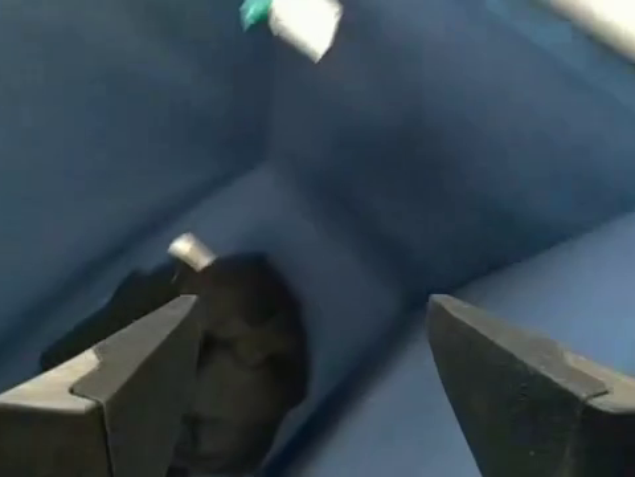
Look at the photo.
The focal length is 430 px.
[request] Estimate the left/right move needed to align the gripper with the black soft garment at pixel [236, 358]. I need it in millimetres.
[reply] About 40 mm left, I think.
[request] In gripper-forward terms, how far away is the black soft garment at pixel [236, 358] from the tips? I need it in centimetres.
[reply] 15.5 cm or so.
